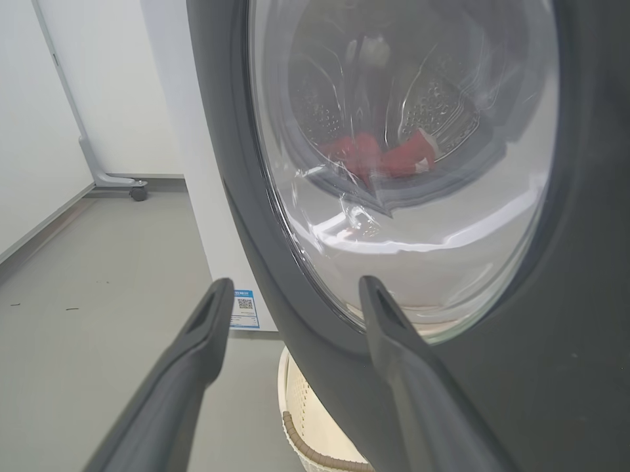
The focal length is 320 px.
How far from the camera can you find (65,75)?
0.910 metres

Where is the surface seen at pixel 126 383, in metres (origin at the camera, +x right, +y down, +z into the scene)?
(-0.286, 0.226, 0.454)

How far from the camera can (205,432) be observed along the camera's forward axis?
16.81 inches

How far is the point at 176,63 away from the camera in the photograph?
333 mm

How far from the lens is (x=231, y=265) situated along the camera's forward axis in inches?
19.08

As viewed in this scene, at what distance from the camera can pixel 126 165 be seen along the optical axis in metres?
1.075

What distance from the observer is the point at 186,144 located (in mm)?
374

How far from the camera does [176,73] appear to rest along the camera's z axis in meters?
0.336

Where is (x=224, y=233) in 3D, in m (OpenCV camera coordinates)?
(-0.128, -0.004, 0.447)

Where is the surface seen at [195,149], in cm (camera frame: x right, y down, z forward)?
(-14.2, -10.3, 37.7)

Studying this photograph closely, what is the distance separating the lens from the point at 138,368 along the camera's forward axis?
47.8 centimetres

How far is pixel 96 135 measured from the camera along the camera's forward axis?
3.332ft
